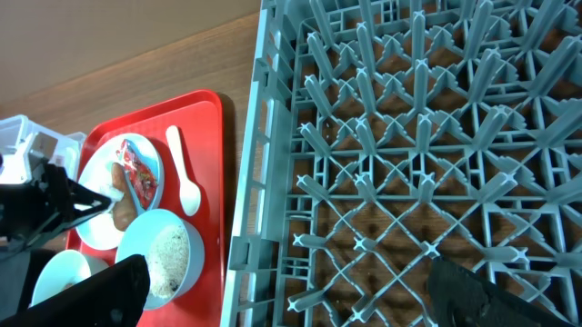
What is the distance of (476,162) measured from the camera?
289 mm

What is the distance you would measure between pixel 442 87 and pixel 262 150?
0.210 metres

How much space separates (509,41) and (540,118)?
0.297 feet

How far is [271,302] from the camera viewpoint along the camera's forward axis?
0.313m

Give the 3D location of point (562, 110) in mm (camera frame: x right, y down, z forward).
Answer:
(250, -48, 266)

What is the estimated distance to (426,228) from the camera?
291 mm

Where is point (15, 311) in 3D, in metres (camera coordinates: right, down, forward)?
(-0.406, 0.221, 0.436)

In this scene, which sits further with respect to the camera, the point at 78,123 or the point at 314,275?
the point at 78,123

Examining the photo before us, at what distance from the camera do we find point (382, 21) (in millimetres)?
372

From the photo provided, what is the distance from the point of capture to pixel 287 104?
1.244 ft

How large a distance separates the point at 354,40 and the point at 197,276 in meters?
0.361

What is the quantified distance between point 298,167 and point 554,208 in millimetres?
246

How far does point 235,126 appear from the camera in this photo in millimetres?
427

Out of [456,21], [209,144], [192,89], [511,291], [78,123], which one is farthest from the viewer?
[78,123]

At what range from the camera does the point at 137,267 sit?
0.089 metres

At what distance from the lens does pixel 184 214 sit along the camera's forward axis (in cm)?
41.0

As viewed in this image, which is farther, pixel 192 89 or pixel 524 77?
pixel 192 89

